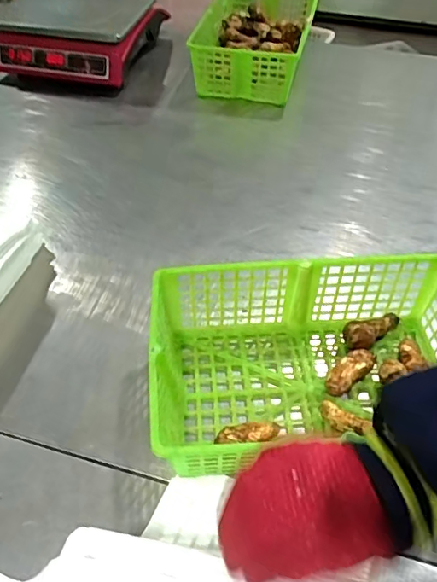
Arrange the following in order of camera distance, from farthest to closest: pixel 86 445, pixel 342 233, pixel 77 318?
1. pixel 342 233
2. pixel 77 318
3. pixel 86 445

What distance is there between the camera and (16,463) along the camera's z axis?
51.2cm

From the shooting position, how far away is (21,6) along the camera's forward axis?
100.3 cm

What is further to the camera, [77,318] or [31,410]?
[77,318]

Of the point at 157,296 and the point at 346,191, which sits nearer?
the point at 157,296

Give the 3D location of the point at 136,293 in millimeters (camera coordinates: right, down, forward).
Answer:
(-109, 4, 657)

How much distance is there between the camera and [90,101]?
0.955 m

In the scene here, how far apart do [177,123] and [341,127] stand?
0.299 meters

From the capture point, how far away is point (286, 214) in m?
0.772

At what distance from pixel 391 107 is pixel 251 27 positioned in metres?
0.351

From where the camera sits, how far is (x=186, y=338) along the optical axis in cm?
61.0

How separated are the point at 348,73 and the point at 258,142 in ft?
1.031

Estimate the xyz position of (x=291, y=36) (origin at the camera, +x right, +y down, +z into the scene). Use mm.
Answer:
(146, -510, 1009)

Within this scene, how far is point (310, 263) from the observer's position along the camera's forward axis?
55.5 centimetres

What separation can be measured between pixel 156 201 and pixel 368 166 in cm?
36.2

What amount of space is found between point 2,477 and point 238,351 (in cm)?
29.3

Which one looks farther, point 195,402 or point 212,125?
point 212,125

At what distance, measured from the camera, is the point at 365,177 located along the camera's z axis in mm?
830

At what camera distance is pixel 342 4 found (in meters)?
2.416

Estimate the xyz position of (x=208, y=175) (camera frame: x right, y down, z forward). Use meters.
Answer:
(-0.016, -0.188, 0.810)

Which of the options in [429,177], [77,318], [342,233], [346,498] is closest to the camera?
[346,498]

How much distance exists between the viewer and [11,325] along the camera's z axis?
633 millimetres

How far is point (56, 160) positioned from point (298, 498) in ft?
2.430
